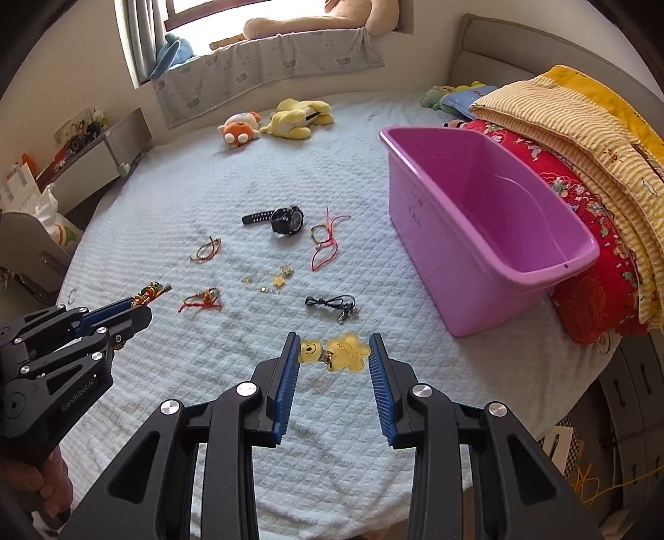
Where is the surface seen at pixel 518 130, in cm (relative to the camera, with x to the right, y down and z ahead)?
(39.9, -33.1, 36.4)

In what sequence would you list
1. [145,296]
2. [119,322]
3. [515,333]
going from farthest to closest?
[515,333] > [145,296] > [119,322]

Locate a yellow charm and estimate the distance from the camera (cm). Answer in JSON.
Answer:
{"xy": [336, 353], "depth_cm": 11.5}

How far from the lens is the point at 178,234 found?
1.698ft

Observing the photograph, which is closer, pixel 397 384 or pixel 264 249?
pixel 397 384

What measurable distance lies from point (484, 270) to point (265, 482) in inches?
13.90

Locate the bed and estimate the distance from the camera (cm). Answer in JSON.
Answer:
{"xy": [174, 200], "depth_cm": 61.0}

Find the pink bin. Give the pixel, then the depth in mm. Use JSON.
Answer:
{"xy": [490, 233], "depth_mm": 459}

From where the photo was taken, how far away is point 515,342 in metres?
0.330

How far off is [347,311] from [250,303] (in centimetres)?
15.8

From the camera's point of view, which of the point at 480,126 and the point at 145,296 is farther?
the point at 480,126

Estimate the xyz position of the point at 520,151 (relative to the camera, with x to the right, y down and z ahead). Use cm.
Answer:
(38.6, -27.4, 36.9)

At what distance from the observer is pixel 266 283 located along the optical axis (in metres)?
0.421

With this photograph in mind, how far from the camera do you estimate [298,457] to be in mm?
267

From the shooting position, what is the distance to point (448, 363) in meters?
0.326

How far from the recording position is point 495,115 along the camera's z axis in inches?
16.36

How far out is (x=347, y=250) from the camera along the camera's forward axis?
45.7 cm

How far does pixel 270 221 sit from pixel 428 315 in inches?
13.15

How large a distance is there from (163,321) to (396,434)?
1.524 ft

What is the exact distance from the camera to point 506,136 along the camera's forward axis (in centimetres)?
40.0
